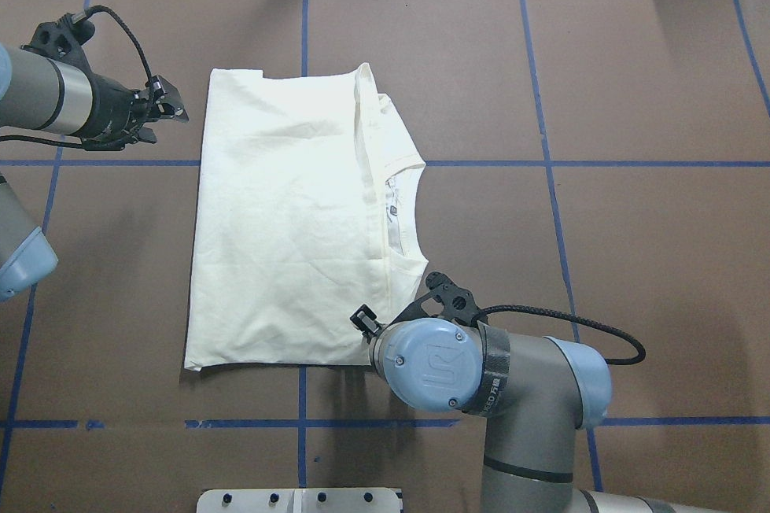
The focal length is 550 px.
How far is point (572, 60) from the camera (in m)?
0.976
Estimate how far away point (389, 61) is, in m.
0.971
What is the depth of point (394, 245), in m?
0.844
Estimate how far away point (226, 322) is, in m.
0.782
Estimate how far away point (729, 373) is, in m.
0.790
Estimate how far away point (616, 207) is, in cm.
88.1
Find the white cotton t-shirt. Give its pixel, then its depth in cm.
(307, 186), 87.5 cm
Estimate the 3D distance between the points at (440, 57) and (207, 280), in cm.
56.2
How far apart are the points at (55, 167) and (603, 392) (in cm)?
82.6
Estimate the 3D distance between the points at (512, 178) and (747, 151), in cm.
40.2
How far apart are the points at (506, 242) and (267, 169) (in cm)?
39.5
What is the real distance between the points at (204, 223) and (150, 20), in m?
0.420
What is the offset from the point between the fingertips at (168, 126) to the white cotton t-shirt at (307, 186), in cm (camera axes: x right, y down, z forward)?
19.3, 7.6, 10.3
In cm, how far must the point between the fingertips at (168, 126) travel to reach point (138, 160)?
15.4
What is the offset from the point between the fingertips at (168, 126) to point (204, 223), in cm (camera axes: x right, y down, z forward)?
3.6, 13.6, 7.1
